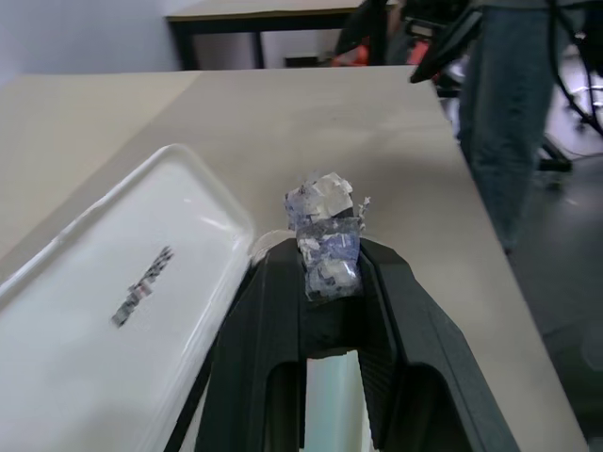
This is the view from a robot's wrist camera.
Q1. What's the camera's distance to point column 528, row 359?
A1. ~189 mm.

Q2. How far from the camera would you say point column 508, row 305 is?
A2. ~218 mm.

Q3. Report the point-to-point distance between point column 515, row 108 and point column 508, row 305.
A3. ~781 mm.

